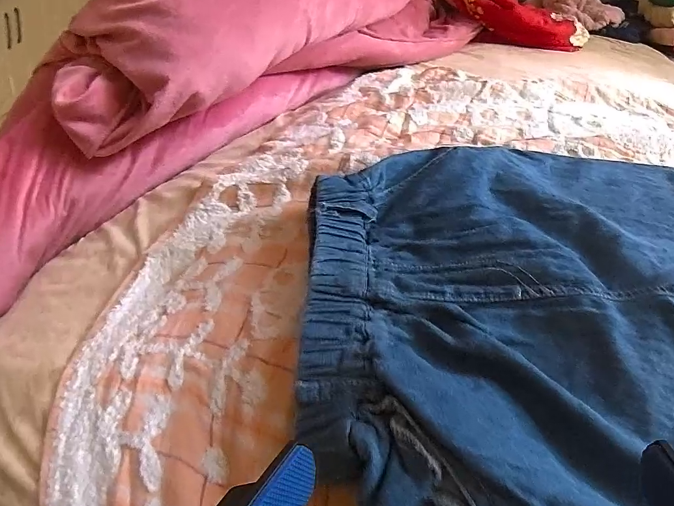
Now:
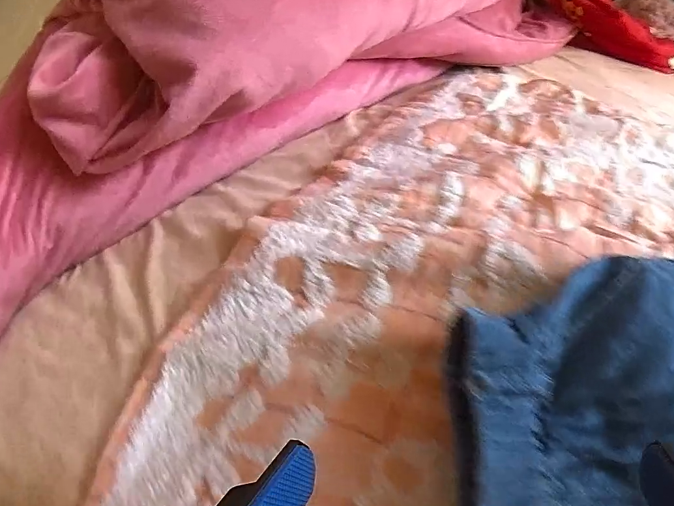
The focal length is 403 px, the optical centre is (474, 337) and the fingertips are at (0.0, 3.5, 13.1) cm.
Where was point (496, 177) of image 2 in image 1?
[369, 127]
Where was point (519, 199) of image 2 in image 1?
[388, 139]
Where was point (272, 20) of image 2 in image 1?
[213, 48]
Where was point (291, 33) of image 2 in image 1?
[225, 54]
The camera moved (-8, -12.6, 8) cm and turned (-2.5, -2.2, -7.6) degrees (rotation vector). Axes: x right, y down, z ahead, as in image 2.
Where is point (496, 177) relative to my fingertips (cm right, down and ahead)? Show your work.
In image 1: (369, 127)
Lens distortion: too large to triangulate
Estimated depth ≈ 28.4 cm
Right of the camera ≈ 1.6 cm
Down from the camera ≈ -11.9 cm
Offset = (right, down, depth) - fingertips = (1.6, -11.9, 28.4) - (0.0, 3.5, 13.1) = (1.6, -15.4, 15.3) cm
If I closed now, would that point be between the fingertips? no
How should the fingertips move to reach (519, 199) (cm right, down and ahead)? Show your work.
In image 1: (388, 139)
Lens distortion: too large to triangulate
Estimated depth ≈ 27.4 cm
Right of the camera ≈ 3.2 cm
Down from the camera ≈ -9.8 cm
Offset = (right, down, depth) - fingertips = (3.2, -9.8, 27.4) - (0.0, 3.5, 13.1) = (3.2, -13.3, 14.3) cm
If I closed now, would that point be between the fingertips? no
